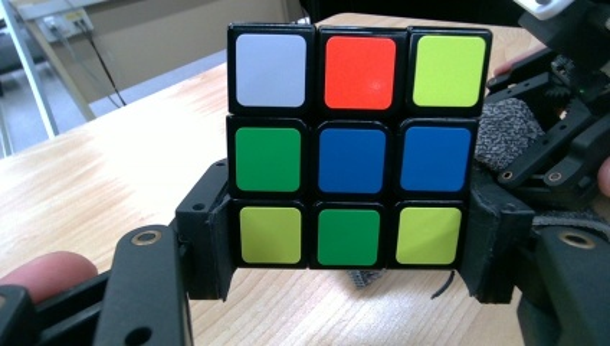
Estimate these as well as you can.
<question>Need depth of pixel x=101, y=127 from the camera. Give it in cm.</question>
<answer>39 centimetres.</answer>
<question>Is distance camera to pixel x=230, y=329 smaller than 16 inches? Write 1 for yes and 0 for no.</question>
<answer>1</answer>
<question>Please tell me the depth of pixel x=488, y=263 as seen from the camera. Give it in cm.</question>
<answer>7 centimetres or so.</answer>
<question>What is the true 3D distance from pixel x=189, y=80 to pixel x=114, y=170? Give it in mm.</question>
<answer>Approximately 212 millimetres.</answer>
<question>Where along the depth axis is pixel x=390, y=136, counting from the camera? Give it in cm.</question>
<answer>It's about 8 centimetres away.</answer>
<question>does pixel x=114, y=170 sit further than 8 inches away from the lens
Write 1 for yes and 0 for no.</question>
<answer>1</answer>
